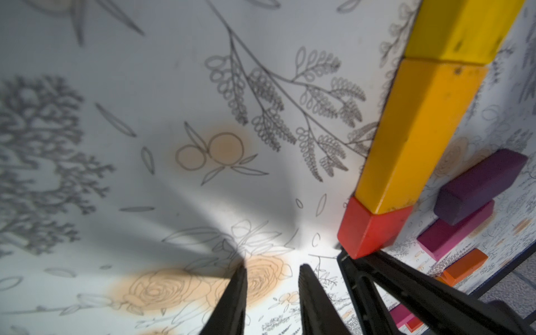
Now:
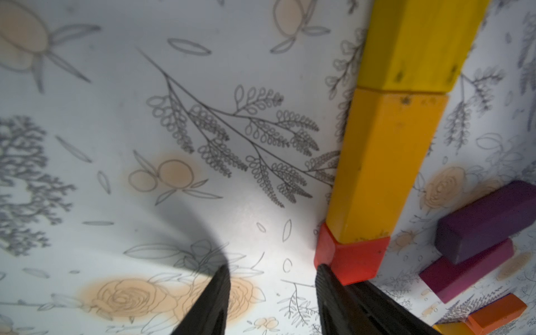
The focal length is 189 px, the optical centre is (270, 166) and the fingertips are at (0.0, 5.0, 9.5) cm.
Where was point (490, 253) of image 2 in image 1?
[477, 213]
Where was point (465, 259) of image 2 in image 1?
[460, 220]
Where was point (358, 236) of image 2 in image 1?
[390, 206]
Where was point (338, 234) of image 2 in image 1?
[373, 205]
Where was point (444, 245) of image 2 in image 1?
[443, 209]
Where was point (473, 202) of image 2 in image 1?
[468, 170]
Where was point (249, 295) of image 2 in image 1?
[279, 272]
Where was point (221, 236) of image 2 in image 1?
[261, 215]
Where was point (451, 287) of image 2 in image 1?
[444, 246]
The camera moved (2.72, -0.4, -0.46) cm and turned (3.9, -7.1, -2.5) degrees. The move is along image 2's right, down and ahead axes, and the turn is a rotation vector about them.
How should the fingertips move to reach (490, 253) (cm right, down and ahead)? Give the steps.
In image 1: (477, 213)
Lens distortion: small
Without the rotation = (477, 213) rotated by (-3.9, 7.1, 2.5) degrees = (540, 248)
Parallax in x = 540 - 490 = 50 px
Pixels from centre = 540 - 270 = 270 px
Depth = (focal length * move right - pixels from centre * move ahead) / parallax = (189 * 2.72 - 270 * (-0.46)) / 50 = (514.08 - (-124.2)) / 50 = 638.28 / 50 = 12.8 cm
Right of the camera: about 14.9 cm
Down from the camera: about 5.6 cm
Offset = (right, down, depth) - fingertips = (14.9, 5.6, 12.8) - (0.0, 5.0, 9.5) = (14.9, 0.6, 3.3) cm
Between the fingers? no
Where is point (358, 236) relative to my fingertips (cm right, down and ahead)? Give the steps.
In image 1: (390, 206)
Lens distortion: small
Without the rotation = (390, 206) rotated by (-3.9, 7.1, 2.5) degrees = (426, 231)
Parallax in x = 426 - 358 = 68 px
Pixels from centre = 426 - 270 = 156 px
Depth = (focal length * move right - pixels from centre * move ahead) / parallax = (189 * 2.72 - 156 * (-0.46)) / 68 = (514.08 - (-71.76)) / 68 = 585.84 / 68 = 8.6 cm
Right of the camera: about 4.0 cm
Down from the camera: about 3.0 cm
Offset = (right, down, depth) - fingertips = (4.0, 3.0, 8.6) - (0.0, 5.0, 9.5) = (4.0, -2.0, -0.9) cm
Between the fingers? no
